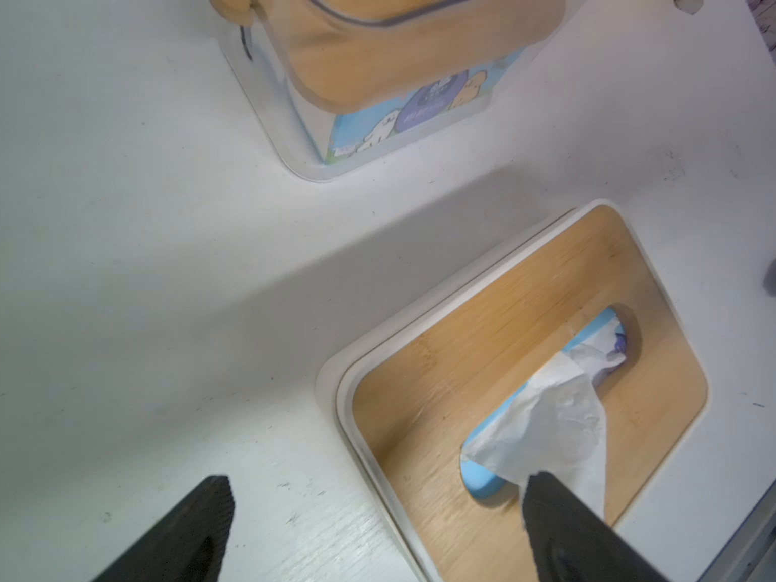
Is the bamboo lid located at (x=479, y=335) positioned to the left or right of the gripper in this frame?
right

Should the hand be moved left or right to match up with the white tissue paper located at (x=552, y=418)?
right

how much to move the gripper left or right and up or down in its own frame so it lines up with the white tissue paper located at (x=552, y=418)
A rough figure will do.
7cm right, then 2cm down

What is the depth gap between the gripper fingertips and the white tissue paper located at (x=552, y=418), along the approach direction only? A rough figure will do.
5cm

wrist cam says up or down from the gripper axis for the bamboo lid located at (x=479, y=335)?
up

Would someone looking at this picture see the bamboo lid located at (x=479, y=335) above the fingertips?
yes

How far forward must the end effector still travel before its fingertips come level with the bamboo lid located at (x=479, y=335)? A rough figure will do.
6cm

